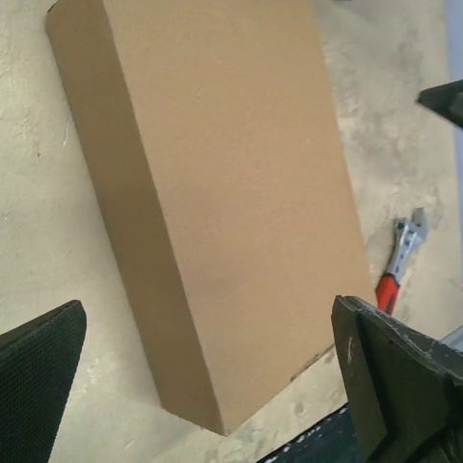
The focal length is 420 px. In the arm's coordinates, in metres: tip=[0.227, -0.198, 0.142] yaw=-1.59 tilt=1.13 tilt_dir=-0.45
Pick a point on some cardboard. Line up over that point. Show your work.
Cardboard: at (195, 74)
Going straight down, the gripper lands at: (72, 295)
Error right in the picture ≈ 0.036 m
Error up in the picture ≈ 0.124 m
Picture right, in the arm's axes = (cos(yaw), sin(yaw)) = (cos(-1.59), sin(-1.59)) = (-0.019, -1.000)
Picture up, in the arm's axes = (-sin(yaw), cos(yaw)) = (1.000, -0.019)
Move = error right × picture right + error up × picture up = 0.036 × (-0.019, -1.000) + 0.124 × (1.000, -0.019) = (0.123, -0.038) m
Goal = tip + move = (0.227, -0.198) + (0.123, -0.038) = (0.350, -0.236) m
Distance to move = √(0.123² + (-0.038)²) = 0.129 m
Lined up before moving (within 0.02 m)? 0.129 ≥ 0.02, so no
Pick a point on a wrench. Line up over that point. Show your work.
Wrench: at (410, 227)
Going straight down, the gripper lands at: (72, 295)
Error right in the picture ≈ 0.414 m
Error up in the picture ≈ 0.081 m
Picture right, in the arm's axes = (cos(yaw), sin(yaw)) = (cos(-1.59), sin(-1.59)) = (-0.019, -1.000)
Picture up, in the arm's axes = (-sin(yaw), cos(yaw)) = (1.000, -0.019)
Move = error right × picture right + error up × picture up = 0.414 × (-0.019, -1.000) + 0.081 × (1.000, -0.019) = (0.073, -0.416) m
Goal = tip + move = (0.227, -0.198) + (0.073, -0.416) = (0.300, -0.614) m
Distance to move = √(0.073² + (-0.416)²) = 0.422 m
Lined up before moving (within 0.02 m)? 0.422 ≥ 0.02, so no
